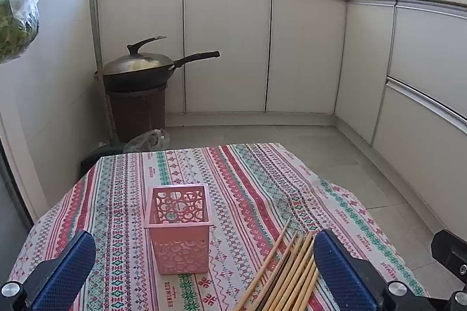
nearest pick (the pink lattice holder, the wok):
The pink lattice holder.
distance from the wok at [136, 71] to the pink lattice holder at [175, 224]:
740 millimeters.
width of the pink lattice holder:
70 millimeters.
